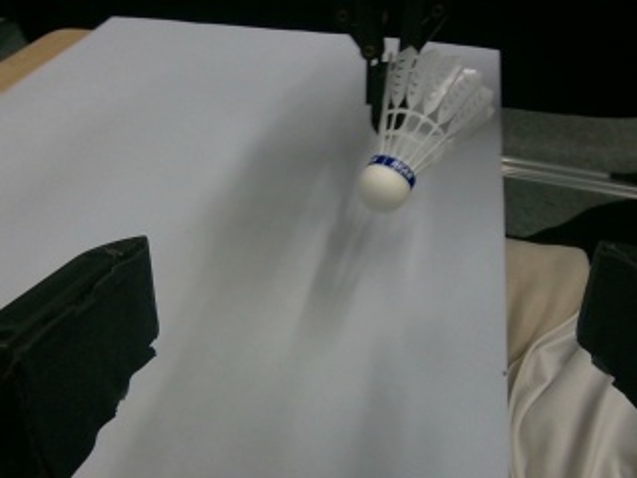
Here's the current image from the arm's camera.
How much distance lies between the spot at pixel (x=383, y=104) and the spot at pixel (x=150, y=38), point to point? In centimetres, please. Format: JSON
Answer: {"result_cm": 42.8}
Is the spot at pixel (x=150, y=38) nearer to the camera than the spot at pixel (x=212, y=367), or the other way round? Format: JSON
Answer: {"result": "spot at pixel (x=212, y=367)"}
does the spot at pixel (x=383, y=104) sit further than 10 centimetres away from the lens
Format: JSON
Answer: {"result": true}
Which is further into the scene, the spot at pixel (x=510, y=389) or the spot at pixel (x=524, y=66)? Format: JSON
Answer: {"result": "spot at pixel (x=524, y=66)"}
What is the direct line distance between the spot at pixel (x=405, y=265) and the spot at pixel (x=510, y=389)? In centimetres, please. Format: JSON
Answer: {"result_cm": 10.5}
